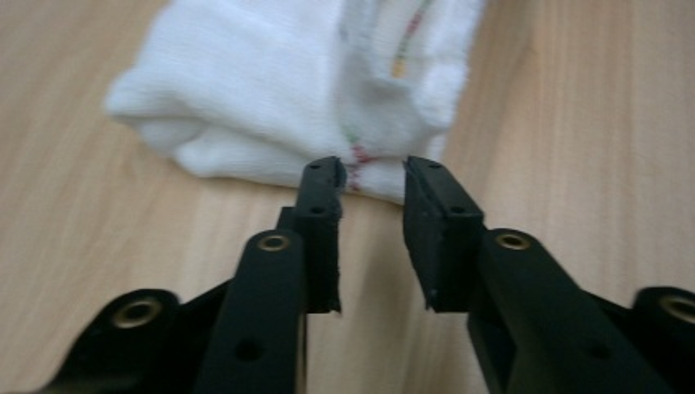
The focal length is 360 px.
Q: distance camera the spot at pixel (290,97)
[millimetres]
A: around 125mm
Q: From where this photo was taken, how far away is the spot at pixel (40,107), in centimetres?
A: around 18.4cm
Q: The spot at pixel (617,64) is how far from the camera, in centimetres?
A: around 14.4cm
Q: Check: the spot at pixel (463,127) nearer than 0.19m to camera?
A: yep
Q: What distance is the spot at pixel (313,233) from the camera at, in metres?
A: around 0.078m
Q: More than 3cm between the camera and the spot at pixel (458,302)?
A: yep
